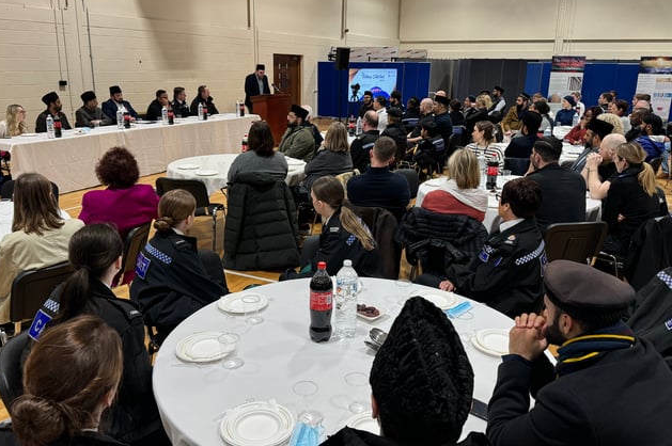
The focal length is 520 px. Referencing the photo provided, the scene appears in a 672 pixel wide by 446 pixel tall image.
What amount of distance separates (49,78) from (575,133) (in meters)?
9.14

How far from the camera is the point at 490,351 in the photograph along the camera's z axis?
79.5 inches

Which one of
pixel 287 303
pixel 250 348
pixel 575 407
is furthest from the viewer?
pixel 287 303

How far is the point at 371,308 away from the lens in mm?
2347

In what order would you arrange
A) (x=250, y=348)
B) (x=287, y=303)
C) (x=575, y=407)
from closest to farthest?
(x=575, y=407) < (x=250, y=348) < (x=287, y=303)

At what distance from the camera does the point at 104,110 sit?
953cm

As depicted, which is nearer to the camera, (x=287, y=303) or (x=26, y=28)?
(x=287, y=303)

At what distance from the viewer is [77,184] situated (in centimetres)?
755

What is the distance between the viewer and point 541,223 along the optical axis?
4.06 metres

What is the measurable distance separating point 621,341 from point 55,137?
766cm

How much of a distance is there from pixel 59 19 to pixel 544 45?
47.2 ft

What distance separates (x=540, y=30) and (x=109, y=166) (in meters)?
16.9

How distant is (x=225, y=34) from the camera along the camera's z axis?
13.0 m

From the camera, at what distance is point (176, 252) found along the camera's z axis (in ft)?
8.75

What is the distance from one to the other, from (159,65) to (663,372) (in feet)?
38.8

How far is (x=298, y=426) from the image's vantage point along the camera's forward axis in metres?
1.59

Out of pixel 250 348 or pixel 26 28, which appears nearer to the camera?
pixel 250 348

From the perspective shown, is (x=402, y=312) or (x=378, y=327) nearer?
(x=402, y=312)

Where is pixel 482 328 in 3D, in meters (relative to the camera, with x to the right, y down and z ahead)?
(0.63, 0.45, 2.26)

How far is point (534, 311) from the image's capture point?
9.66 feet

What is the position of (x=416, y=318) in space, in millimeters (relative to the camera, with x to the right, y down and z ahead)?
(156, 187, 1026)

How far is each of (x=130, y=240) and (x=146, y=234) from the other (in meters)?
0.20

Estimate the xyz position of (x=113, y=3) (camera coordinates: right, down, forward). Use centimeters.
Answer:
(-446, -440, 1029)
